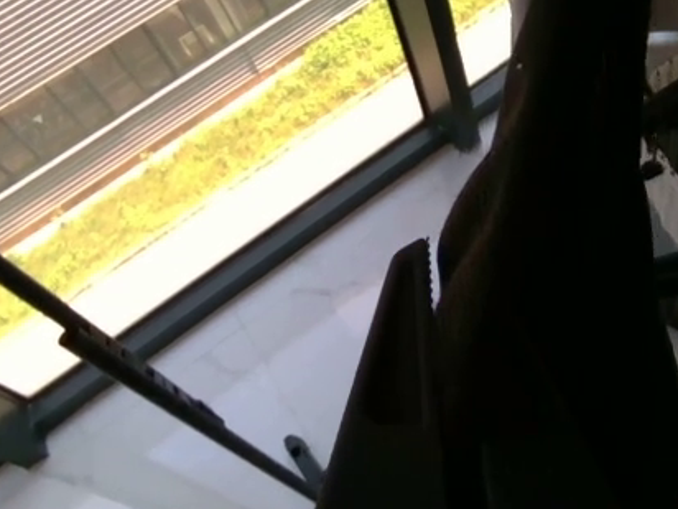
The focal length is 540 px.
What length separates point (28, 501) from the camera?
3.810 ft

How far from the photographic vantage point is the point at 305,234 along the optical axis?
4.387ft

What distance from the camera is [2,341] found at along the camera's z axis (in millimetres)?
1251

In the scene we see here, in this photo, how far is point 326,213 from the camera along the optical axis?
1.335 metres

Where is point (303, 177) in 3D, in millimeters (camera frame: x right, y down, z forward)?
(-85, -196, 1399)

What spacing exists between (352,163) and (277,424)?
26.27 inches

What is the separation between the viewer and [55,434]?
1250 millimetres

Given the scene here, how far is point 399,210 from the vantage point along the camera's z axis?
132.0cm

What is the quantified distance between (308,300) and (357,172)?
0.359 metres

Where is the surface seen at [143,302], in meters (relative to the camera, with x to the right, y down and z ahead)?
(-0.464, 0.116, 1.343)

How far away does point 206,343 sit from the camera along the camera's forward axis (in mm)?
1278

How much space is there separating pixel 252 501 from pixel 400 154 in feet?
2.814

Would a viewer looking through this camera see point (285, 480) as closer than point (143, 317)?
Yes

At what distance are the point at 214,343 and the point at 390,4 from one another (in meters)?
0.864

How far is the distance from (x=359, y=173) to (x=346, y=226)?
14.1cm

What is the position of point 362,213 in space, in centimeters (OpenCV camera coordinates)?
(6.4, -10.2, 135.0)

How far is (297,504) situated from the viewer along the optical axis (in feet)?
3.213

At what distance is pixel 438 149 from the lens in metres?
1.386

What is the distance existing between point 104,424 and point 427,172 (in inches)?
37.48

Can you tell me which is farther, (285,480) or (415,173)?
(415,173)

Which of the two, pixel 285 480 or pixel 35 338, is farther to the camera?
pixel 35 338
